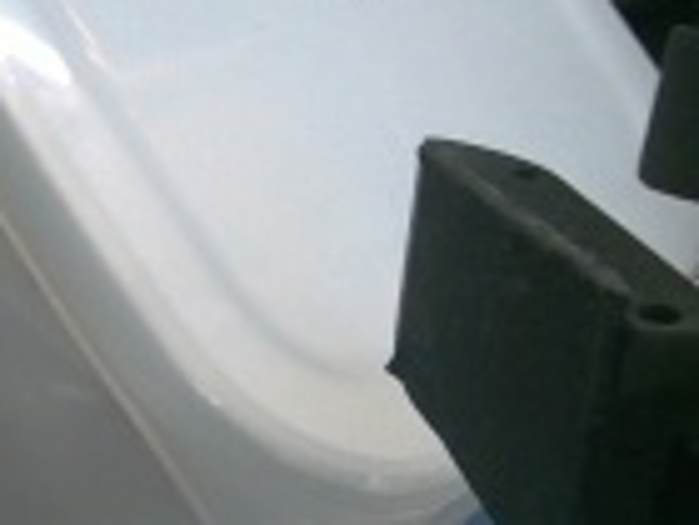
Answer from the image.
**I'm trying to tell which is farther from the camera, point (431,387) or point (641,372).
(A) point (641,372)
(B) point (431,387)**
B

**I'm trying to tell which is farther from the camera, point (631,297) or point (82,242).
(A) point (631,297)
(B) point (82,242)**
B

**How far into the scene is point (646,522), counting from the camera?
(A) 285 mm
(B) 90 mm
(C) 160 mm
(D) 50 mm**
B

**I need the actual distance from point (646,522) to point (631,297), not the on-screen one.**
17 mm

**Tell me how far into the scene point (506,357) sits, measured from the camera.
(A) 49 mm
(B) 99 mm
(C) 24 mm
(D) 200 mm**
B

